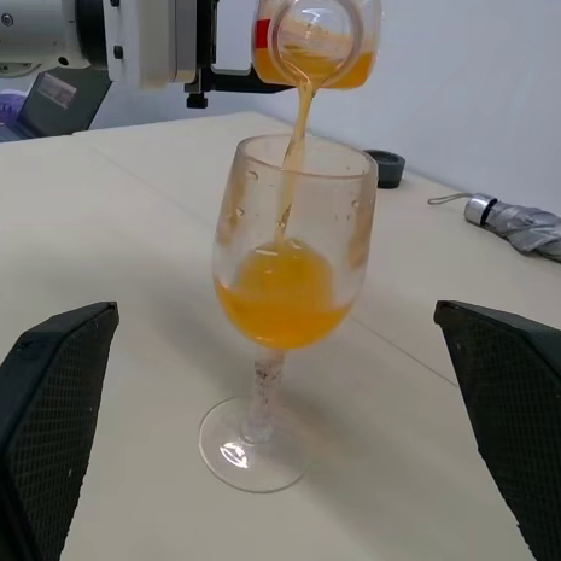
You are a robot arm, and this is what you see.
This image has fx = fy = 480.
**Question:** Which way does the bottle have to go in the picture to reach the drink? Up or down? Answer in JSON.
**Answer:** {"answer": "down"}

**Question:** is a 80 millimetres opening between the fingers too small for the drink? Answer in JSON.
**Answer:** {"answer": false}

